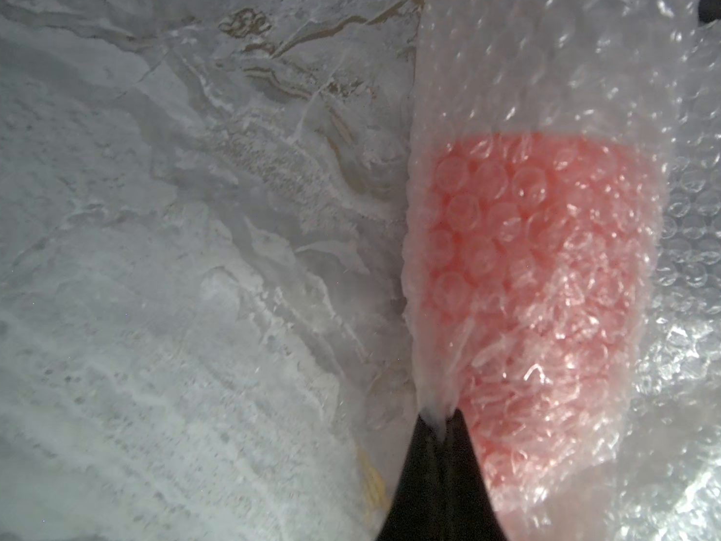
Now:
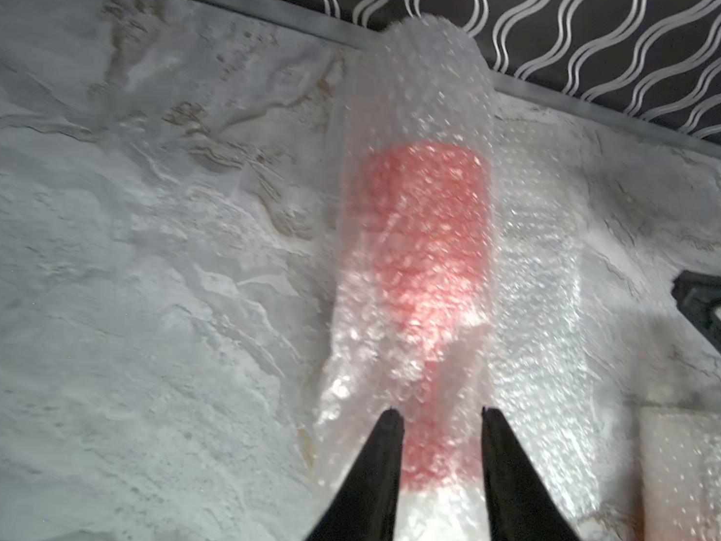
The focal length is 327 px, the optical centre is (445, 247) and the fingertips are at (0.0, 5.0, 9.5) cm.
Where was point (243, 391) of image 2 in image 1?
[294, 390]
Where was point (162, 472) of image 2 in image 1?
[191, 478]
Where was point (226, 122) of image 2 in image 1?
[295, 38]
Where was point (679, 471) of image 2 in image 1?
out of view
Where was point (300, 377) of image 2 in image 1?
[364, 381]
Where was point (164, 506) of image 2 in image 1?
[191, 522]
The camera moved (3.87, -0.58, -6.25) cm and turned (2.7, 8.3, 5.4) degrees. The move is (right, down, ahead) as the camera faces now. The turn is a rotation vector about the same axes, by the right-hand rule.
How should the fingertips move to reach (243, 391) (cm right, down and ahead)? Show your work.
In image 1: (294, 390)
Lens distortion: small
Corrected for the turn = (294, 390) rotated by (-2.7, -8.3, -5.4) degrees = (244, 439)
Shift in y = 439 − 391 = 48 px
Pixels from centre = 439 − 247 = 192 px
Depth = (focal length × move down − pixels from centre × move ahead) ÷ shift = (327 × (-0.58) − 192 × (-6.25)) ÷ 48 = (-189.66 − (-1200)) ÷ 48 = 1010.34 ÷ 48 = 21.0 cm
Right of the camera ≈ -13.0 cm
Down from the camera ≈ 8.7 cm
Offset = (right, down, depth) − fingertips = (-13.0, 8.7, 21.0) − (0.0, 5.0, 9.5) = (-13.0, 3.7, 11.5) cm
Between the fingers? no
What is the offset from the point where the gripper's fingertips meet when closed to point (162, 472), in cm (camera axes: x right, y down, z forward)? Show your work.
In image 1: (191, 478)
Lens distortion: small
Corrected for the turn = (191, 478) rotated by (-2.7, -8.3, -5.4) degrees = (121, 566)
Shift in y = 566 − 472 = 94 px
Pixels from centre = 566 − 247 = 319 px
Depth = (focal length × move down − pixels from centre × move ahead) ÷ shift = (327 × (-0.58) − 319 × (-6.25)) ÷ 94 = (-189.66 − (-1993.75)) ÷ 94 = 1804.09 ÷ 94 = 19.2 cm
Right of the camera ≈ -16.7 cm
Down from the camera ≈ 12.5 cm
Offset = (right, down, depth) − fingertips = (-16.7, 12.5, 19.2) − (0.0, 5.0, 9.5) = (-16.7, 7.5, 9.7) cm
Between the fingers? no
